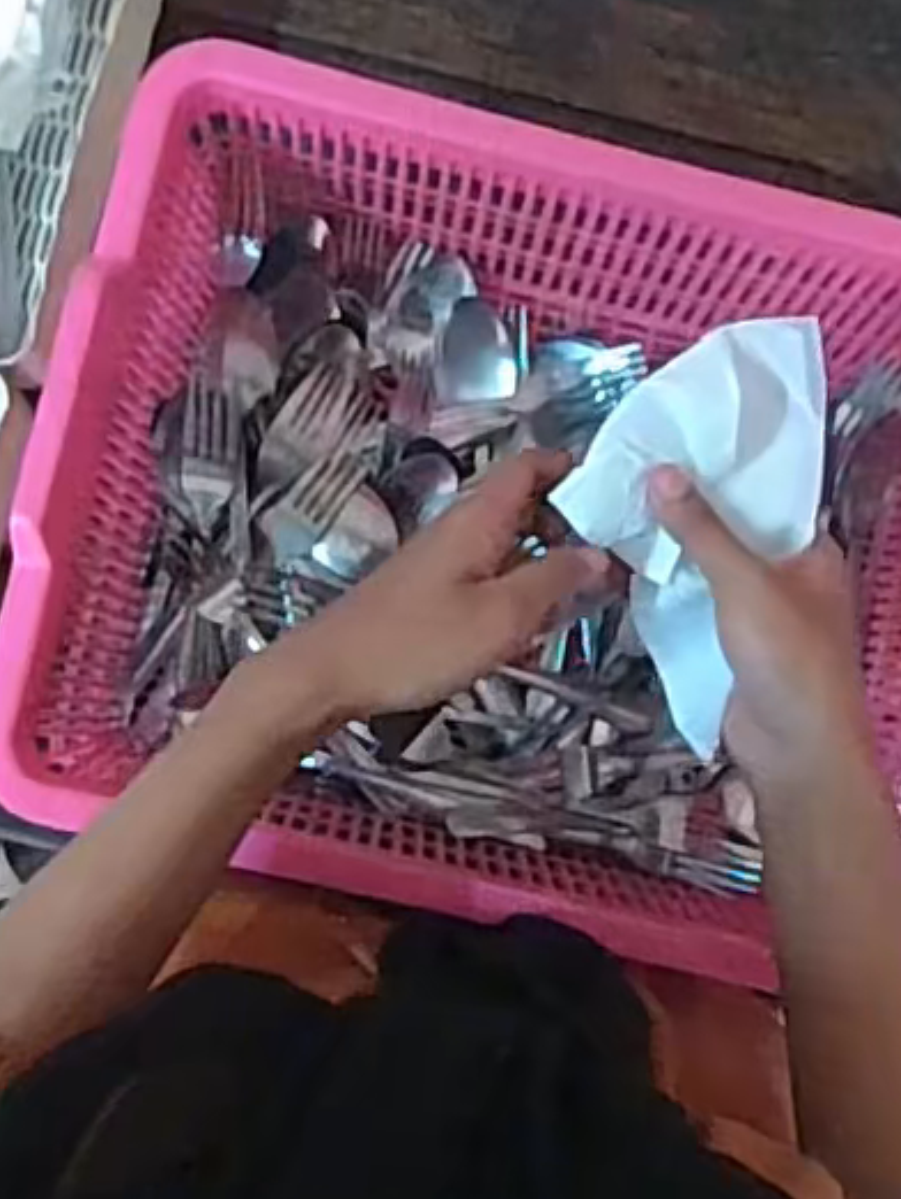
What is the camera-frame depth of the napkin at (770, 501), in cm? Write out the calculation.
Opposite edges: (813, 316), (653, 666)
Physical size across the line of sight ≈ 13.8 cm
Size in the image = √((813 − 653)² + (666 − 316)²) = 385 px
Focal length ≈ 1290 px
Distance = focal length × physical size ÷ size in the image = 1290 × 13.8 ÷ 385 = 46.2 cm
